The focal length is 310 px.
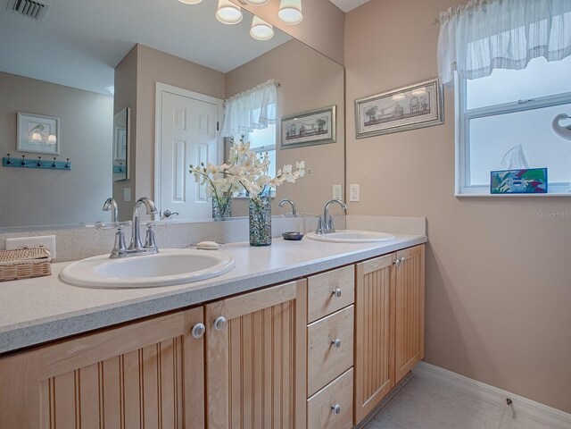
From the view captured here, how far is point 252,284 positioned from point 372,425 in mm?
1117

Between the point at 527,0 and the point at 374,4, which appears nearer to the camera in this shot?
the point at 527,0

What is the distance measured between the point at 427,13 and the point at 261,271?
72.4 inches

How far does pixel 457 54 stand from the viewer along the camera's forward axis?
162 cm

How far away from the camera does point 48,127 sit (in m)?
1.03

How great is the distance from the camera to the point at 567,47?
4.42 ft

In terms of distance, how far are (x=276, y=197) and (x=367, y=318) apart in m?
0.87

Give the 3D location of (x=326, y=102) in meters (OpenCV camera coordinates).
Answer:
(0.27, -0.75, 2.11)

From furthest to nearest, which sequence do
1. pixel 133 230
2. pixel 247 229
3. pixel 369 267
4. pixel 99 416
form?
1. pixel 247 229
2. pixel 369 267
3. pixel 133 230
4. pixel 99 416

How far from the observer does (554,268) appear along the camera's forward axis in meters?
1.45

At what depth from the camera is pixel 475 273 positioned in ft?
5.51

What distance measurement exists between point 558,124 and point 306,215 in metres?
1.33

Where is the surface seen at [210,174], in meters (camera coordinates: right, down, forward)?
(-0.35, -0.18, 1.45)

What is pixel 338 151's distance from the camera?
7.13 feet

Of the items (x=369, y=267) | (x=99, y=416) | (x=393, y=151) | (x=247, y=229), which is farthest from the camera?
(x=393, y=151)

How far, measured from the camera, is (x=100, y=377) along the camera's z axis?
0.62 m

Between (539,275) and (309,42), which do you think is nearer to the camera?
(539,275)

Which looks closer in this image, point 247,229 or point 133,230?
point 133,230

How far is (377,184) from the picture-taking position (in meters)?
2.04

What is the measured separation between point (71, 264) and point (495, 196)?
1.81 metres

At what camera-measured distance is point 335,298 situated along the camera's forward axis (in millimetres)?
1168

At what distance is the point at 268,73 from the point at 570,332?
6.39ft

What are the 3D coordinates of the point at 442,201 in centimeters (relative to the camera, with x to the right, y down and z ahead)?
(89, -7, 176)
